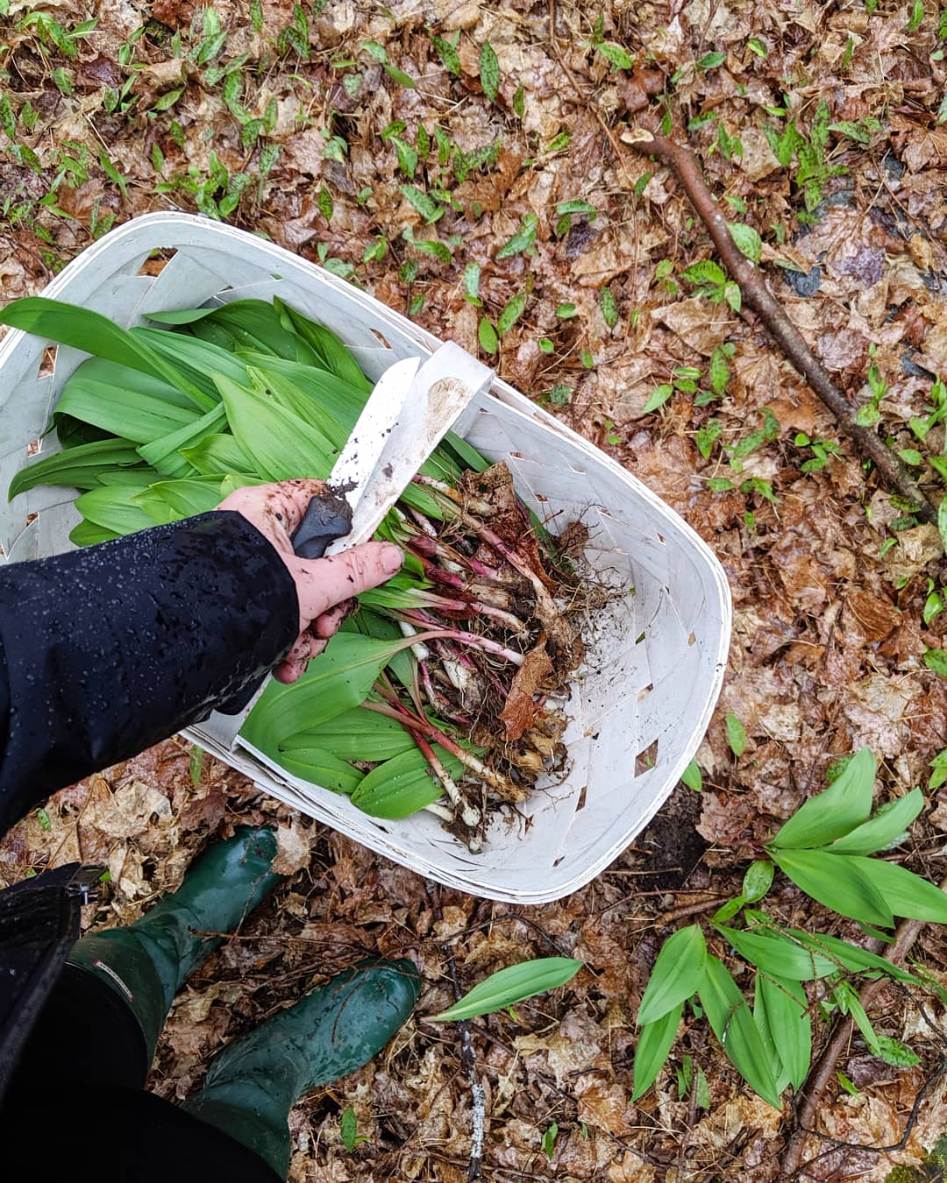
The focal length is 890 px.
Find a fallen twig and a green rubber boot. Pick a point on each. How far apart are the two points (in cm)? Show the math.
Fallen twig: pixel (778, 316), depth ~ 93.0 cm
Green rubber boot: pixel (176, 925), depth ~ 87.7 cm
Offset across the image ~ 86.9 cm
Depth offset = 93.0 - 87.7 = 5.3 cm
Distance = sqrt(offset across the image**2 + depth offset**2) = sqrt(86.9**2 + 5.3**2) = 87.1 cm
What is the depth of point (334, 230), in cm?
95.5
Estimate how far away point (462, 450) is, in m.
0.861
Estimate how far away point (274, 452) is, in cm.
76.7
